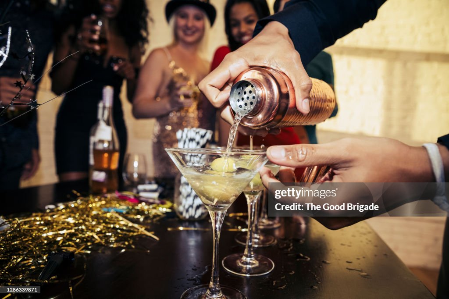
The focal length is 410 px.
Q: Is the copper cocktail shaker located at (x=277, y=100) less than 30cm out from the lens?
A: No
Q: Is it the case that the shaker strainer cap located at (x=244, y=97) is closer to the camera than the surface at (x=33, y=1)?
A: Yes
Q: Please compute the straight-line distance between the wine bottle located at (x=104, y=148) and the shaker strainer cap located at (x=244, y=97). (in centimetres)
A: 55.4cm
